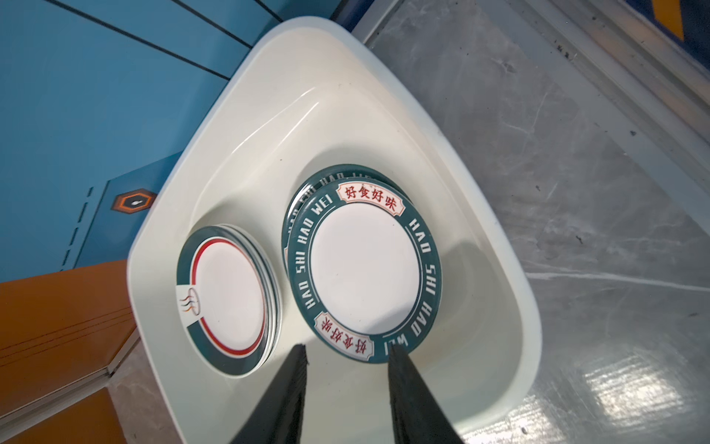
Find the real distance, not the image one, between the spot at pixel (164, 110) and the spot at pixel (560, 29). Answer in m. About 0.359 m.
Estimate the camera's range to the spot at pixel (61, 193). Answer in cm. About 24.7 cm.
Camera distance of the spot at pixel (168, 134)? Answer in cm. About 26.5 cm.
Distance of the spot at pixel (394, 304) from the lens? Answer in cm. About 25.1 cm.
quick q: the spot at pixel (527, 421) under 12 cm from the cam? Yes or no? No.
